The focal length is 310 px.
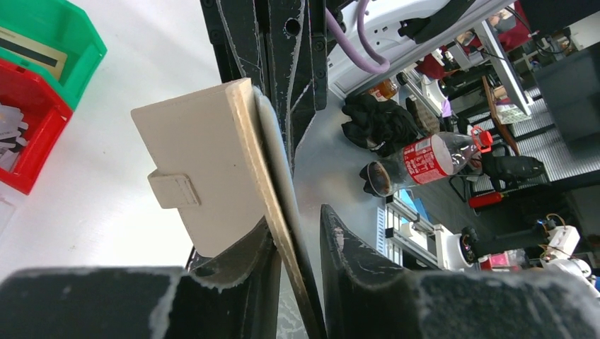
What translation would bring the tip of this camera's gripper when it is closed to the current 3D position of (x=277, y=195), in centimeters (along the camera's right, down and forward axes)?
(-0.7, -1.0, -5.0)

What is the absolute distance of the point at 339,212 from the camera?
2.473 feet

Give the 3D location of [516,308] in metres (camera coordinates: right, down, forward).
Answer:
(0.022, 0.014, 0.031)

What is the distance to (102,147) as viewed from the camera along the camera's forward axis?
0.435m

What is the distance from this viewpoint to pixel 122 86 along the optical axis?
48.4 cm

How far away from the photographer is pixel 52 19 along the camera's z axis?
0.406 m

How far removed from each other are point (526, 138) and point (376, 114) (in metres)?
3.883

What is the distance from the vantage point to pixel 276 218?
0.098 meters

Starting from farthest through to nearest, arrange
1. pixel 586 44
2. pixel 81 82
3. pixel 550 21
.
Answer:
pixel 586 44 → pixel 550 21 → pixel 81 82

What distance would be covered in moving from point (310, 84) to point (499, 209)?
4722mm

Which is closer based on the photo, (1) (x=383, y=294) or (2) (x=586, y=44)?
(1) (x=383, y=294)

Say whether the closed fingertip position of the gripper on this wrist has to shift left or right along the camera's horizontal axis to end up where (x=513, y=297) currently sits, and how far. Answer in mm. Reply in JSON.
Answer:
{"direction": "right", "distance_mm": 24}

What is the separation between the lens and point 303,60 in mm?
182

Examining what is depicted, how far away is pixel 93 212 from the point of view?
400 millimetres

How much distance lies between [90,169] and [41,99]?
10.2 centimetres

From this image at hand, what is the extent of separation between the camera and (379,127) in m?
0.915

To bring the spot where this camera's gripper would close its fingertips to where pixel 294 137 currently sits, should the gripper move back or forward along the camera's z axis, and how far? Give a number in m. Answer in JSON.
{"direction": "forward", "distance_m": 0.039}

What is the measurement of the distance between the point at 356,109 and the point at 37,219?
758 millimetres

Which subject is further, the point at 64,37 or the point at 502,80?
the point at 502,80

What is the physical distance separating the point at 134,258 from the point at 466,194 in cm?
449.5

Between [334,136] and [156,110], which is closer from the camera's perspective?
[156,110]

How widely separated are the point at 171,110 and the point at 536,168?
4375mm

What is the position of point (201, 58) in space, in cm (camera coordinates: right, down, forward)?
(-21.0, -22.6, 61.8)

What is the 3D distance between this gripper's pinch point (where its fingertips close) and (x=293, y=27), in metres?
0.093

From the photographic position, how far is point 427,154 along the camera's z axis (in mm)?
716

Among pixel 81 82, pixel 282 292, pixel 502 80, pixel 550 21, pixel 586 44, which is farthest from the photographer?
pixel 586 44

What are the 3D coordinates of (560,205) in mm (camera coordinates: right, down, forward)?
(3087, 430, 3656)
